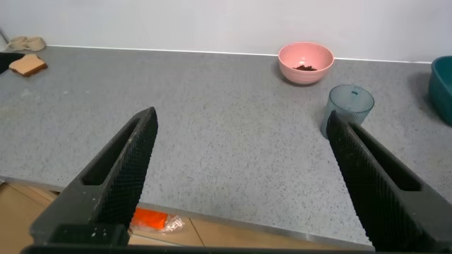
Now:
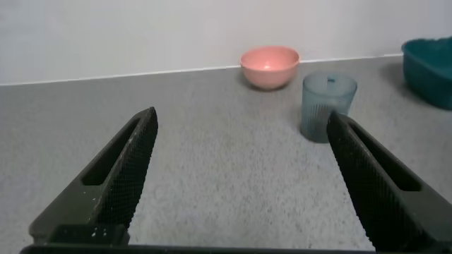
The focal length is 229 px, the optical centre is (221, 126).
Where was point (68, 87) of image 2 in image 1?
[124, 58]
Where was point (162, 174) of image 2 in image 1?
[206, 149]
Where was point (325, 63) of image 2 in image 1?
[357, 62]
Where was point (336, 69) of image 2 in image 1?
[366, 71]
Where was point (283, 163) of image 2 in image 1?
[301, 154]
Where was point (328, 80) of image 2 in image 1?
[352, 92]
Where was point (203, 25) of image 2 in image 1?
[248, 15]
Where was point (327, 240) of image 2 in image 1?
[322, 216]
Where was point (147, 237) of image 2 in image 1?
[196, 194]
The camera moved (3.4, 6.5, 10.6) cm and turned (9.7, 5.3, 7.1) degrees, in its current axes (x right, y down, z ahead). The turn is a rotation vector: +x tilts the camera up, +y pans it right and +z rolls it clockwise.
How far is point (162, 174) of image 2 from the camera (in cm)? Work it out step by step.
Same point in image 1: (206, 149)
Lens distortion: small
With the camera's turn undone = (206, 149) rotated by (-9.7, -5.3, -7.1) degrees = (189, 193)
Disparity in x = 189 - 162 = 27 px
Pixels from centre = 189 - 221 = -32 px
Depth = (focal length * move right - pixels from centre * move ahead) / disparity = (229 * 3.4 - (-32) * 10.6) / 27 = (778.6 - (-339.2)) / 27 = 1117.8 / 27 = 41.4 cm
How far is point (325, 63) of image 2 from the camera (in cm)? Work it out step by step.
Same point in image 1: (357, 62)
Lens distortion: small
With the camera's turn undone = (357, 62) rotated by (-9.7, -5.3, -7.1) degrees = (320, 91)
Disparity in y = 91 - 63 = 28 px
Pixels from centre = 91 - 126 = -35 px
Depth = (focal length * move down - pixels from centre * move ahead) / disparity = (229 * 6.5 - (-35) * 10.6) / 28 = (1488.5 - (-371)) / 28 = 1859.5 / 28 = 66.4 cm
